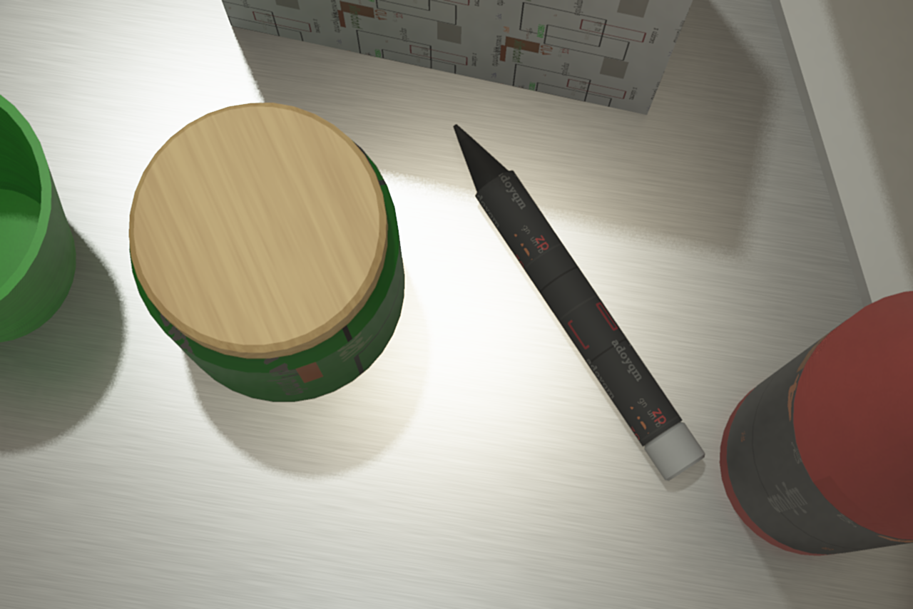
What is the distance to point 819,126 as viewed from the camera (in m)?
0.569

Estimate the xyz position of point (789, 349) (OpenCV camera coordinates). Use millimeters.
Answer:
(118, 16, 565)

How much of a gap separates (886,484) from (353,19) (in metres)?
0.253

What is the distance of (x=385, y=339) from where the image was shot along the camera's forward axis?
1.787ft

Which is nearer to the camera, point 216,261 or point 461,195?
point 216,261

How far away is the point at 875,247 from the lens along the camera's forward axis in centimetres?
56.0

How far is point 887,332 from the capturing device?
1.325ft

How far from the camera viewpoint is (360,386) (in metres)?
0.562

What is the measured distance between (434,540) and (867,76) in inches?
8.94

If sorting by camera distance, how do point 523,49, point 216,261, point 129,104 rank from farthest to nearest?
point 129,104 > point 523,49 > point 216,261

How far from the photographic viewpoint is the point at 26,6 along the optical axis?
588 millimetres

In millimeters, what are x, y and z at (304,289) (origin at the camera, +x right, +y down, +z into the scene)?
(-45, -5, 471)

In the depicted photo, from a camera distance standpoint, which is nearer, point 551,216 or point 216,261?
point 216,261

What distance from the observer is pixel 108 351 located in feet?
1.848

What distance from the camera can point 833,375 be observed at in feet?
1.352

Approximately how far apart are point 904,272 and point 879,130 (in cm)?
5.2

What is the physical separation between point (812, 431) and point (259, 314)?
16.3cm
